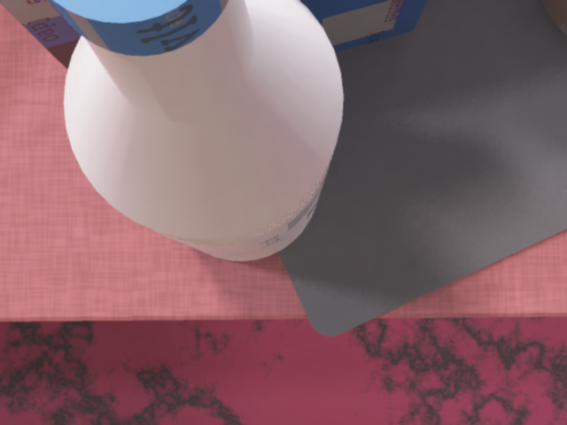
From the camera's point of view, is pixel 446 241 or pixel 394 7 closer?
pixel 394 7

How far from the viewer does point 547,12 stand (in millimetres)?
422

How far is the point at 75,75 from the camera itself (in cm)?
21.9

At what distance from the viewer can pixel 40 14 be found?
10.84 inches

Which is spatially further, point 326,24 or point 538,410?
point 538,410

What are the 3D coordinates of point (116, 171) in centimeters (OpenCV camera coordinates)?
(-4.1, -1.0, 21.3)

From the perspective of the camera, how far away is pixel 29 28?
0.934 feet

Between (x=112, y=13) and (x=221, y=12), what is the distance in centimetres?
2.5

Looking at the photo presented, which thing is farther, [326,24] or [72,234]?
[72,234]

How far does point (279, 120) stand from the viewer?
202 mm

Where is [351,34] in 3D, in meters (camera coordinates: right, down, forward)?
(0.031, -0.083, 0.399)

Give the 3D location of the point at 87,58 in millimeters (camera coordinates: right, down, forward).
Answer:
(-46, -36, 204)

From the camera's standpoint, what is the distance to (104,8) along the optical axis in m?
0.119

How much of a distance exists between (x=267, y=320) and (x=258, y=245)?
953 mm

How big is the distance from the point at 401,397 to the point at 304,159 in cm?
106.9

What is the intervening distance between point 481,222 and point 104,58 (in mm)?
299

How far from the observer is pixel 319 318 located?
414 mm

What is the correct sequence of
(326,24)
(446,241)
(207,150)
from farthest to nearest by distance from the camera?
(446,241) > (326,24) > (207,150)

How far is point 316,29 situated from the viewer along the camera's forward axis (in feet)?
0.752

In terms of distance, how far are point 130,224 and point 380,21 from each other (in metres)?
0.153

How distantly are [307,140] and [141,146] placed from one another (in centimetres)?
4.4

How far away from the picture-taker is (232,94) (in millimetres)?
180

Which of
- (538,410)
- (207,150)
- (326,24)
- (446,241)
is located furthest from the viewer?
(538,410)
